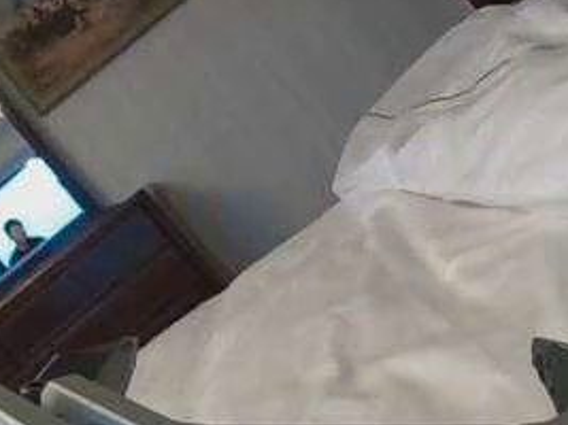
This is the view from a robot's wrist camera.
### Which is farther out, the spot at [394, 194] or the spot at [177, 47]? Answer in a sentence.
The spot at [177, 47] is further away.

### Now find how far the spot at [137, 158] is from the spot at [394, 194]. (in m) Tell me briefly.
About 2.52 m apart.

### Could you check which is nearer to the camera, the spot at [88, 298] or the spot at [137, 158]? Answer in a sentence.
The spot at [88, 298] is nearer.

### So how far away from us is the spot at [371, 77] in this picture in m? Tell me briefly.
Roughly 3.56 m.

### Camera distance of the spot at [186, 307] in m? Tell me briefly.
3.09 m.

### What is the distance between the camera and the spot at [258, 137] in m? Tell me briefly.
3.54 m, roughly.

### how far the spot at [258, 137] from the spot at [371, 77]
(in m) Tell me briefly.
0.55 m or so.

